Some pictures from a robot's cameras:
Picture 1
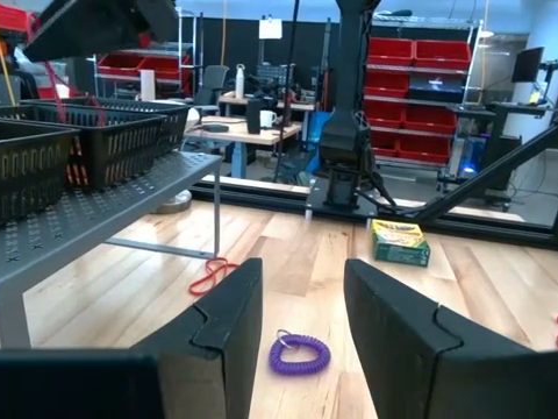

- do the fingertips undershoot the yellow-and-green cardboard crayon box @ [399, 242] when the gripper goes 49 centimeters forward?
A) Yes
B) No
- B
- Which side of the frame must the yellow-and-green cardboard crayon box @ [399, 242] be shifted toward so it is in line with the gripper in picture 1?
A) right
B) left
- B
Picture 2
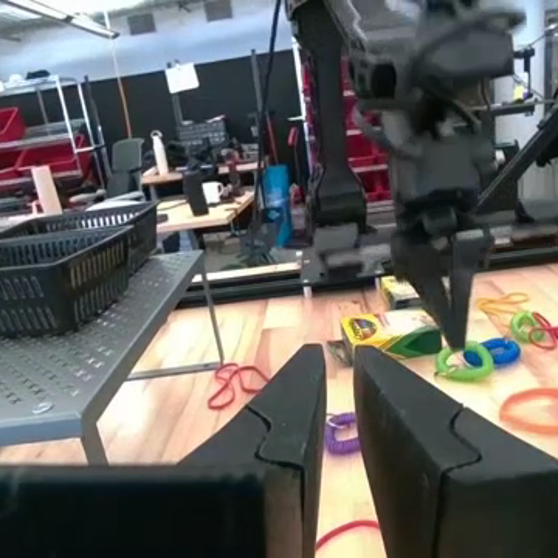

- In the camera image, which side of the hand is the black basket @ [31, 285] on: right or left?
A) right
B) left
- B
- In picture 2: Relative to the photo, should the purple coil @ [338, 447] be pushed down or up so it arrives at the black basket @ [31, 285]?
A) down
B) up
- B
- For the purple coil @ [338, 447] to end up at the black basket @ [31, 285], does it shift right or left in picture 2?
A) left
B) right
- A
